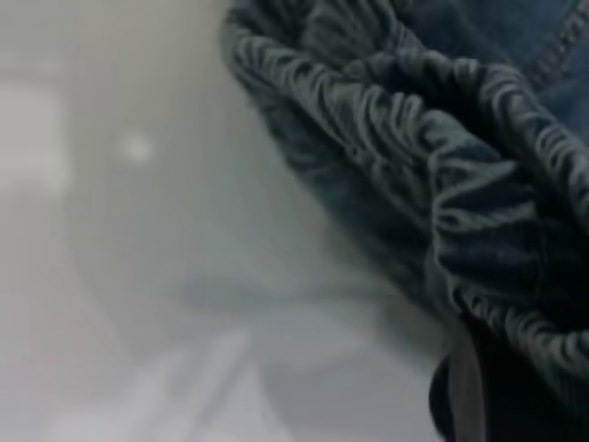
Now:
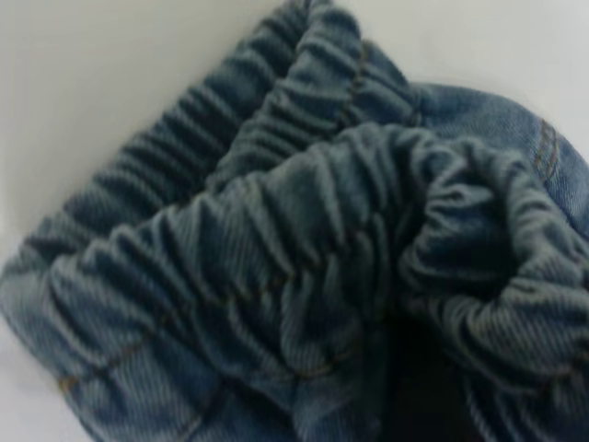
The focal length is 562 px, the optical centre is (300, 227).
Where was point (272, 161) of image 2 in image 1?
out of view
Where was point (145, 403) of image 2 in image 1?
[265, 119]
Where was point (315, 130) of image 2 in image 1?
out of view
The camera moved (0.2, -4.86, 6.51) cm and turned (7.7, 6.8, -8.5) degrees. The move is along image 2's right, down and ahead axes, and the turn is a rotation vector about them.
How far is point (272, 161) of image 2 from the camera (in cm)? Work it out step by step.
Same point in image 1: out of view, so can't triangulate
Estimated depth ≈ 12.9 cm
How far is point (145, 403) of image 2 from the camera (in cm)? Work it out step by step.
Same point in image 1: (265, 119)
Lens distortion: small
Corrected for the turn = (265, 119) rotated by (-7.7, -6.8, 8.5) degrees = (209, 186)
Disparity in y = 186 - 403 = -217 px
Pixels from centre = 186 - 227 = -41 px
Depth = (focal length · move down - pixels from centre · move ahead) / disparity = (562 · (-4.86) - (-41) · 6.51) / (-217) = (-2731.32 - (-266.91)) / (-217) = -2464.41 / (-217) = 11.4 cm
